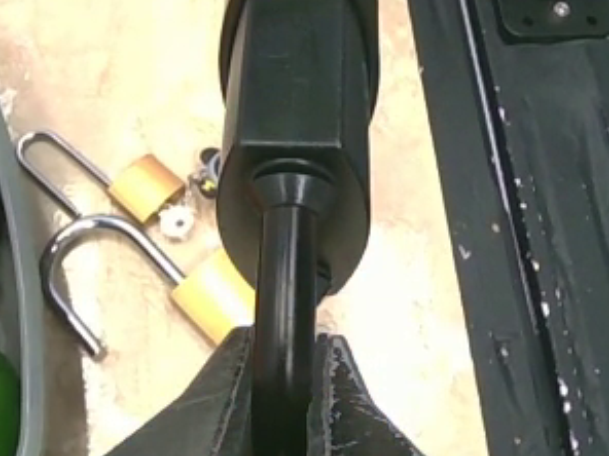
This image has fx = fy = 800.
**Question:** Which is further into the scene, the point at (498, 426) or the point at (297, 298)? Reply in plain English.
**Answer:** When the point at (498, 426) and the point at (297, 298) are compared by camera distance, the farther is the point at (498, 426).

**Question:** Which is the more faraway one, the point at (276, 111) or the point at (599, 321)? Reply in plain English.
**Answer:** Measured from the camera, the farther of the point at (276, 111) and the point at (599, 321) is the point at (599, 321).

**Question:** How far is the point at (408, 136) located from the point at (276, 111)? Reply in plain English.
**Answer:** Measured point to point, the point at (408, 136) and the point at (276, 111) are 326 millimetres apart.

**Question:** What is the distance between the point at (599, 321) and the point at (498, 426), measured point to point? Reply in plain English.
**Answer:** The real-world distance between the point at (599, 321) and the point at (498, 426) is approximately 76 millimetres.

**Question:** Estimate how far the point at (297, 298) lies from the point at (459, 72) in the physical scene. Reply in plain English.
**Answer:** The point at (459, 72) and the point at (297, 298) are 374 millimetres apart.

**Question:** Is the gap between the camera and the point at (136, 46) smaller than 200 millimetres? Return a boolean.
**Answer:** False

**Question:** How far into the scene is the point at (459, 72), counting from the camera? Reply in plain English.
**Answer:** From the lens, the point at (459, 72) is about 461 millimetres away.

